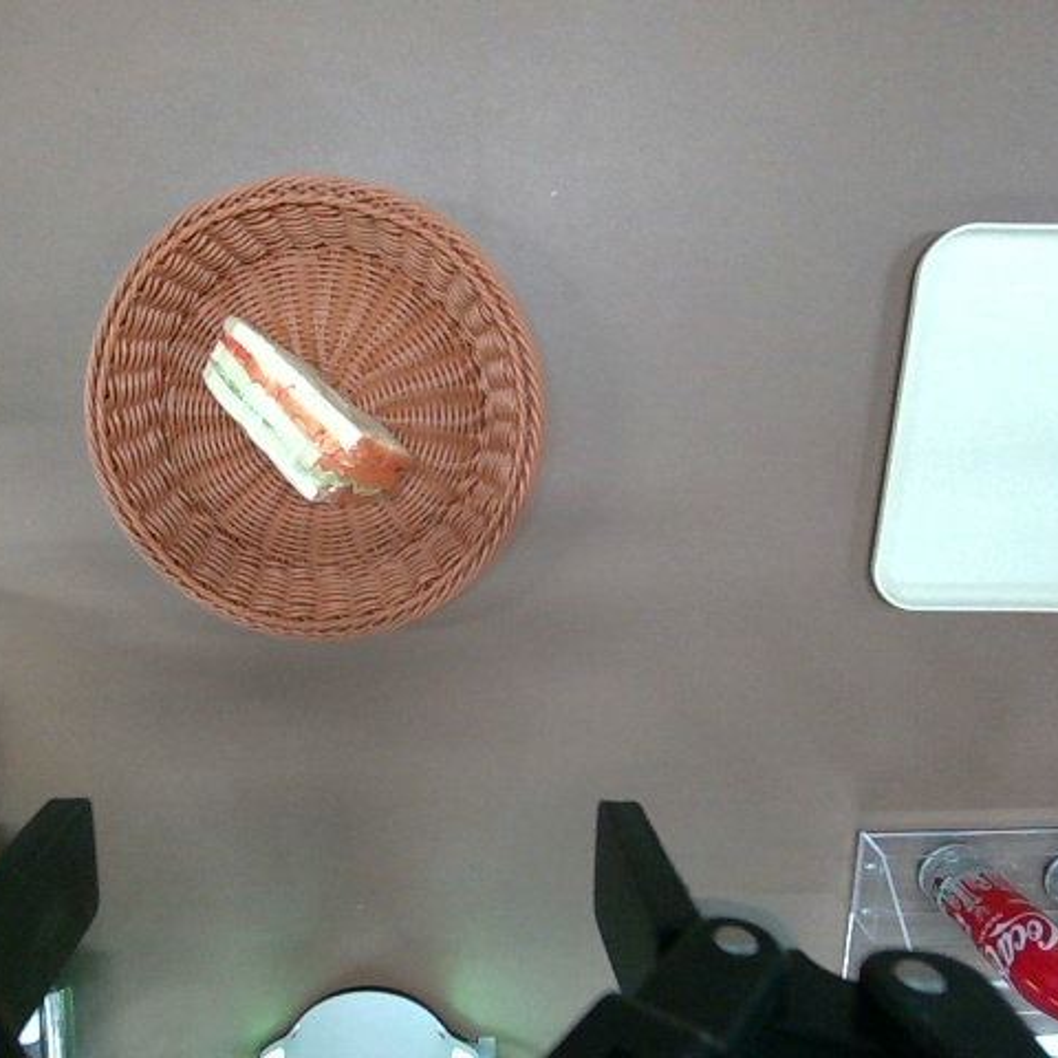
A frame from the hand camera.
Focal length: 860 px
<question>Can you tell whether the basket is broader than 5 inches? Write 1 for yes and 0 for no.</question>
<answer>1</answer>
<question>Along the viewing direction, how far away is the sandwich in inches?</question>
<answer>About 19 inches.</answer>
